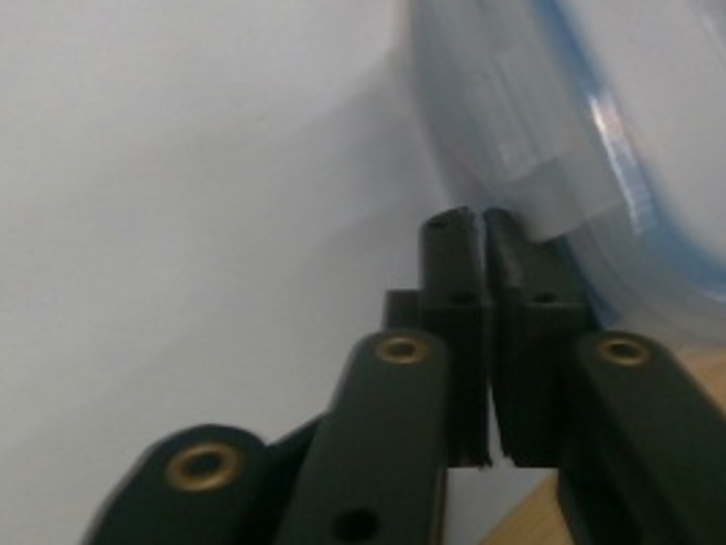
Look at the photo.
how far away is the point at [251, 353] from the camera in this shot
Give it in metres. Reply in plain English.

Measured from the camera, the point at [251, 353] is 0.125 m away.

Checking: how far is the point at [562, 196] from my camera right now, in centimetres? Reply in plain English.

From the lens, the point at [562, 196] is about 9.1 cm away.

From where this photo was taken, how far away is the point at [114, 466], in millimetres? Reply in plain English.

From the lens, the point at [114, 466] is about 115 mm away.

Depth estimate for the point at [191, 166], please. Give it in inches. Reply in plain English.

Seen from the camera, the point at [191, 166] lies at a depth of 5.6 in.

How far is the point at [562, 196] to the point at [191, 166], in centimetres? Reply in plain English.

distance from the point at [562, 196] to the point at [191, 166] is roughly 8.8 cm

